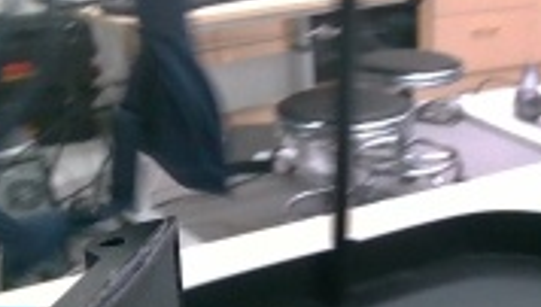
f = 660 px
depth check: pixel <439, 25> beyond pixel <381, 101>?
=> yes
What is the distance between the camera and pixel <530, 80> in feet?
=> 9.1 ft
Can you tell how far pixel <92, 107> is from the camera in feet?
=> 9.1 ft
